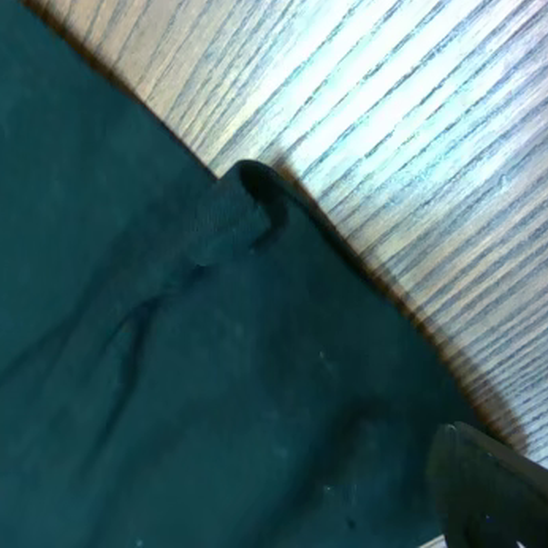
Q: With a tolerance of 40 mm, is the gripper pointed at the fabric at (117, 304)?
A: No
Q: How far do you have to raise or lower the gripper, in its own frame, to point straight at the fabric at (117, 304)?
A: 38 mm down
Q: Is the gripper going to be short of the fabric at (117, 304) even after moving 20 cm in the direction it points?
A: No
